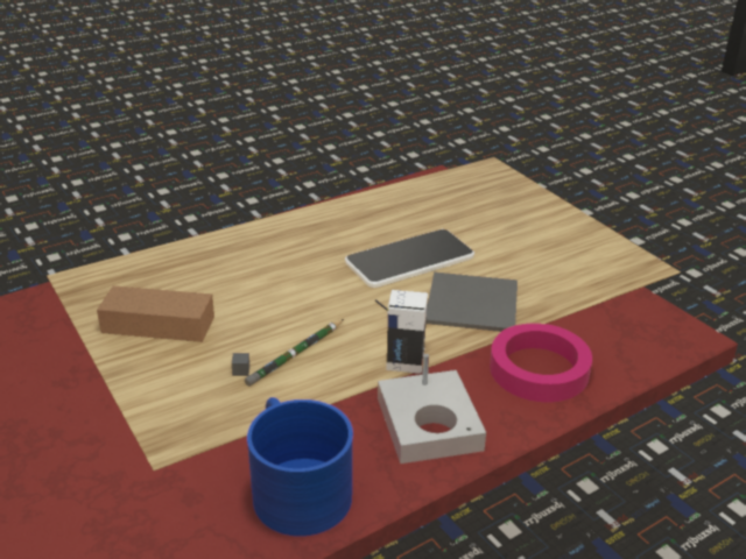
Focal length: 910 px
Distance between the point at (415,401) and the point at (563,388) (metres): 0.154 metres
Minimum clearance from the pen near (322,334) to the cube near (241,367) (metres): 0.006 metres
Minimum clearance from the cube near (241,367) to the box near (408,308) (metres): 0.144 metres
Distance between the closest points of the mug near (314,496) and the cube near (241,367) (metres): 0.107 metres
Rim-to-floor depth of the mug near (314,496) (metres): 0.069 metres
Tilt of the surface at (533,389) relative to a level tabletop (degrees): 90°
